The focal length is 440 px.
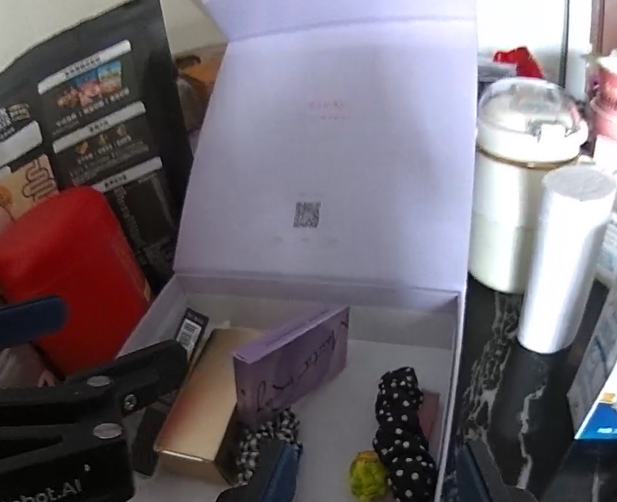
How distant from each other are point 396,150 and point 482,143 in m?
0.060

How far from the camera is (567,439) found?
219mm

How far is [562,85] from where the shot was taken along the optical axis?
739 millimetres

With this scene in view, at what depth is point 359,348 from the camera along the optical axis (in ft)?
1.021

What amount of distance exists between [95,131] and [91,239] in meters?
0.114

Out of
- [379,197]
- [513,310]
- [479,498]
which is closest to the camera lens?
[479,498]

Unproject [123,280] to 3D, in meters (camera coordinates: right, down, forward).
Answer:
(-0.132, 0.016, 0.292)

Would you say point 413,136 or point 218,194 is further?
point 218,194

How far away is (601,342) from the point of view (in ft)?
0.646

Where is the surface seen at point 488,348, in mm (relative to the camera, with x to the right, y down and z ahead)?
(131, 69, 293)

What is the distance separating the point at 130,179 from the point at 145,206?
27 millimetres

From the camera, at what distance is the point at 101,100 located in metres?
0.315

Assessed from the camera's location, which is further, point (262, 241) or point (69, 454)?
point (262, 241)

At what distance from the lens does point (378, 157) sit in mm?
299

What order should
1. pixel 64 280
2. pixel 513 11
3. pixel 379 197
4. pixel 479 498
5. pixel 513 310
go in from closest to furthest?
pixel 479 498, pixel 64 280, pixel 379 197, pixel 513 310, pixel 513 11

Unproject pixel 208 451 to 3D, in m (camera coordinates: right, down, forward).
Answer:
(-0.060, 0.110, 0.225)

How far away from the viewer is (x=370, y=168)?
300 mm

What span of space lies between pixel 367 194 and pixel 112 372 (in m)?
0.211

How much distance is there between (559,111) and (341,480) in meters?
0.278

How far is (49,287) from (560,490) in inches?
13.42

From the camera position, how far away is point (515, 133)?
0.257m

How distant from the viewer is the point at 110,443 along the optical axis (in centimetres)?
9.2

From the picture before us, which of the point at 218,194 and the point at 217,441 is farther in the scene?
the point at 218,194
